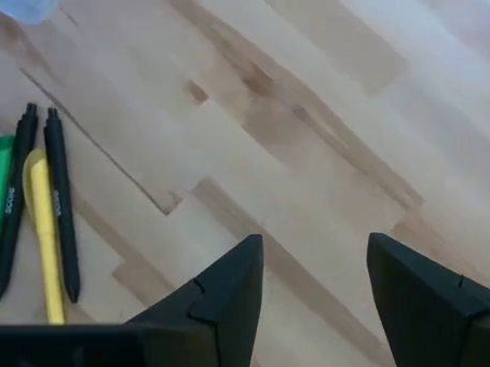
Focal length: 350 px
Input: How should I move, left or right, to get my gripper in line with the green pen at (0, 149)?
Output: Left.
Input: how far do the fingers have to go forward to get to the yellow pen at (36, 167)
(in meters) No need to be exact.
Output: About 0.15 m.
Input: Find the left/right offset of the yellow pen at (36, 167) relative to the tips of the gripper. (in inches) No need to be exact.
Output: Left 8 in.
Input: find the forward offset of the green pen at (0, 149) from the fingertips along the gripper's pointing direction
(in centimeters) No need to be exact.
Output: About 15 cm.
